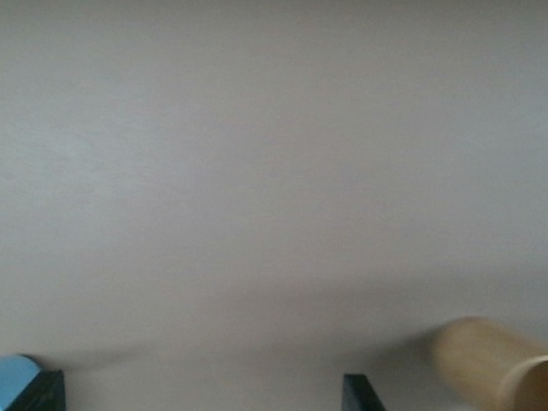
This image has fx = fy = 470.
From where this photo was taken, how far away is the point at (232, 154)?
Approximately 47.0 cm.
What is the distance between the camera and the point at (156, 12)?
Approximately 46.7 cm.
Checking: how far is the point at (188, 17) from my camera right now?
Approximately 46.9 cm.
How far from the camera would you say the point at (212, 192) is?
Approximately 46.8 cm.
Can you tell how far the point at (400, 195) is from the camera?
Approximately 47.8 cm.
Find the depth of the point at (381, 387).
Approximately 47.5 cm.
